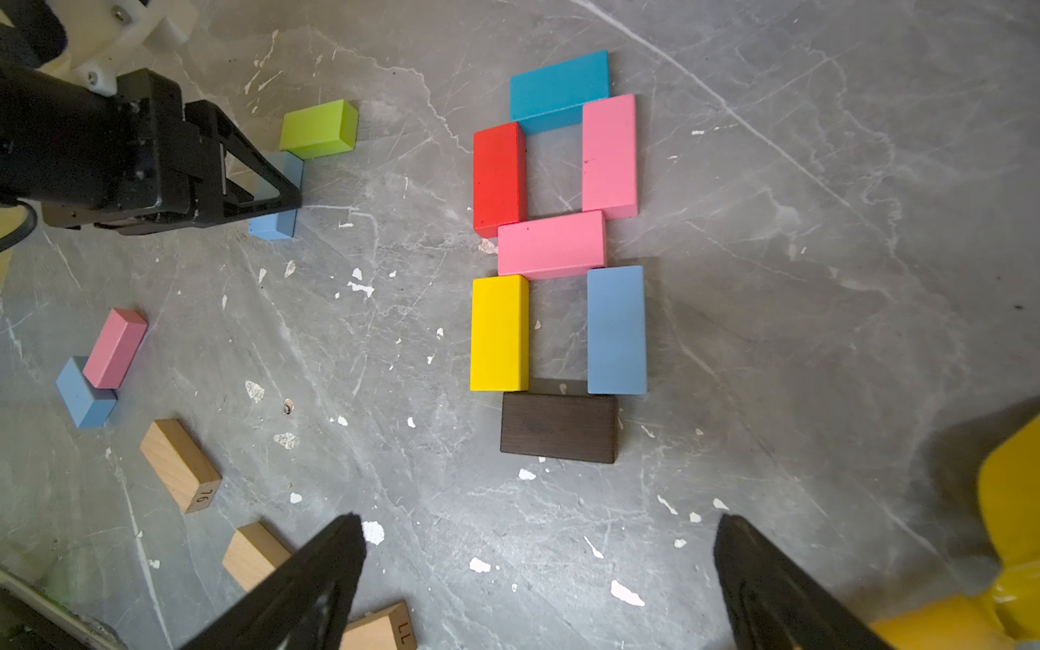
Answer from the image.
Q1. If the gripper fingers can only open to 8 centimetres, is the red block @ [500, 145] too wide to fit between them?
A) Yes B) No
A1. B) No

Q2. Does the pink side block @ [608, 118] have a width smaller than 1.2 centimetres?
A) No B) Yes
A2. A) No

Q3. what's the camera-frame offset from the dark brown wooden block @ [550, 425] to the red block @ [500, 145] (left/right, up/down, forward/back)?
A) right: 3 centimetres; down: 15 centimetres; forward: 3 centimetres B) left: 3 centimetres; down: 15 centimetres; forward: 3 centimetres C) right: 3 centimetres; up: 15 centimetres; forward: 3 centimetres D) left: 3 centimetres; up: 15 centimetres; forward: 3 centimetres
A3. D) left: 3 centimetres; up: 15 centimetres; forward: 3 centimetres

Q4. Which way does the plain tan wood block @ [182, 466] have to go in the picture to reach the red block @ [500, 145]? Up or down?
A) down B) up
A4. B) up

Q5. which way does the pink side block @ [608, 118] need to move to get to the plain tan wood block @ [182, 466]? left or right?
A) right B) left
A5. B) left

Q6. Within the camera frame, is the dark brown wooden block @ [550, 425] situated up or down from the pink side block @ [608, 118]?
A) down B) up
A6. A) down

